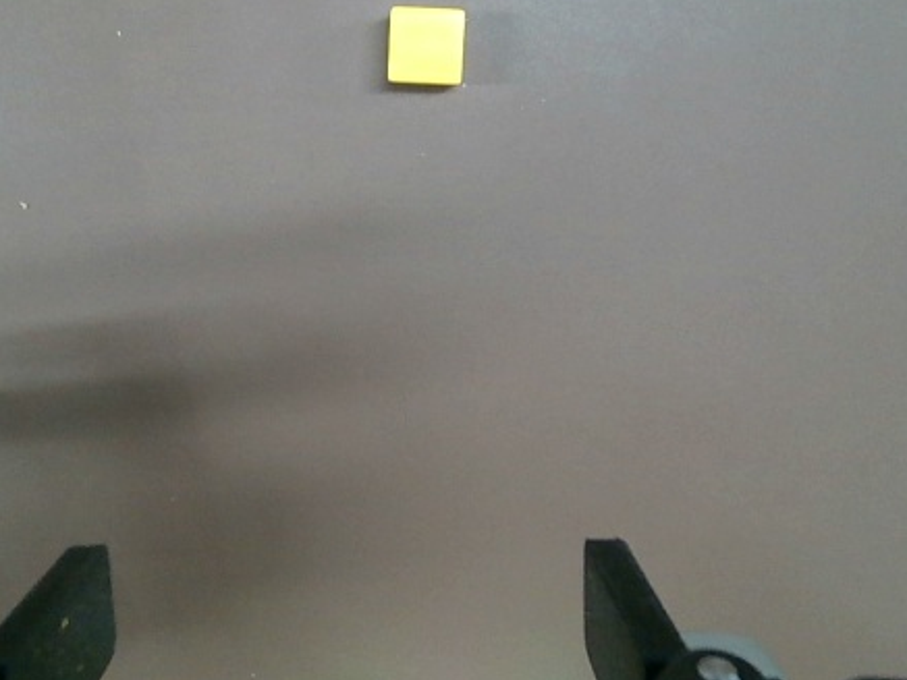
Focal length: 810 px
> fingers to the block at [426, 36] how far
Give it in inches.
17.1 in.
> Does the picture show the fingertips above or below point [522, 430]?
Below.
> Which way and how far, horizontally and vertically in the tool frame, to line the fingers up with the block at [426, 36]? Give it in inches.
Right 1.2 in, up 6.6 in.
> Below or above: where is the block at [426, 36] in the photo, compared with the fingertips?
Above.
